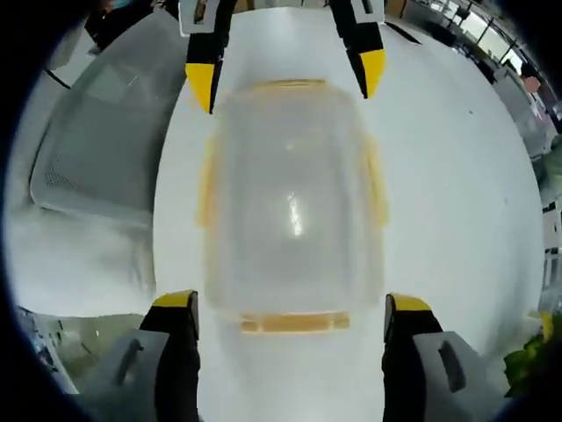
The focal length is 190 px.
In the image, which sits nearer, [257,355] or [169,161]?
[257,355]

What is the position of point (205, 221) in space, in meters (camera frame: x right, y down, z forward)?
(-0.084, 0.007, 0.178)

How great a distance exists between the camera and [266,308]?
15.9 cm

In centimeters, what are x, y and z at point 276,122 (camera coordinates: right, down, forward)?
(-1.4, -10.6, 19.7)

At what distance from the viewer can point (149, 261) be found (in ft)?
0.563

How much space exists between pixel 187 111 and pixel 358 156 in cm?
24.0

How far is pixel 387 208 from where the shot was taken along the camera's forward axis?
6.84 inches

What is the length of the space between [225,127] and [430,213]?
0.266 meters

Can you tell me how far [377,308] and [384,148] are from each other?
0.176 m

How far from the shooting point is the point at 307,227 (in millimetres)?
173

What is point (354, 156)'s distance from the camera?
18.6 centimetres

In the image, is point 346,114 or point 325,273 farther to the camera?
point 346,114

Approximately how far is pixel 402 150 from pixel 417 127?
63 millimetres

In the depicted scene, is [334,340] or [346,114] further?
[346,114]

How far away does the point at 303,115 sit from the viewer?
198 millimetres

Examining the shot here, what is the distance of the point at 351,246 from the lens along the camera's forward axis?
0.168 m

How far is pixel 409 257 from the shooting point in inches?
6.42

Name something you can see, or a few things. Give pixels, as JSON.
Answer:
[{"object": "chair", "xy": [106, 149]}]
